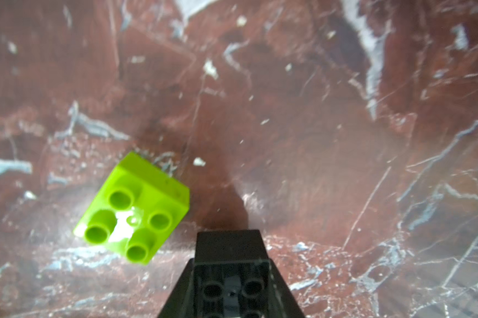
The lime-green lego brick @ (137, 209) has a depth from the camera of 7 cm.
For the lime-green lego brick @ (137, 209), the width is 3 cm.
